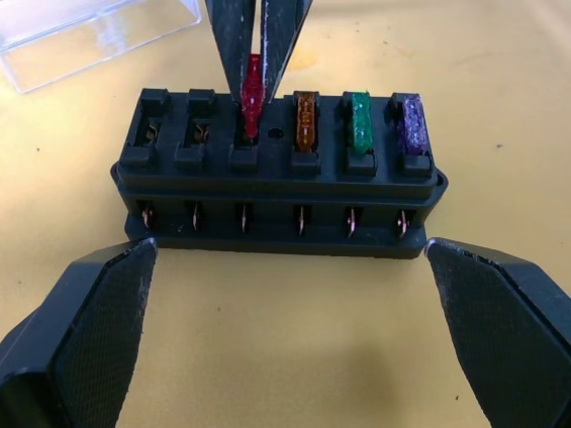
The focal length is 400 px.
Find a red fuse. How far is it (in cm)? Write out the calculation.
Position in the image: (251, 93)
Endpoints: (249, 138), (255, 54)
Apparent size = sqrt((255 - 249)^2 + (138 - 54)^2) = 84 px
Actual size: about 2.4 cm
Depth = focal length * actual size / apparent size = 400 * 2.4 / 84 = 11.4 cm
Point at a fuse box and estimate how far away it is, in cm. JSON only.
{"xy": [278, 171], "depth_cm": 11.5}
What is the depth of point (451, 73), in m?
0.176
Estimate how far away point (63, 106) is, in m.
0.172
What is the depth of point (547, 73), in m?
0.174
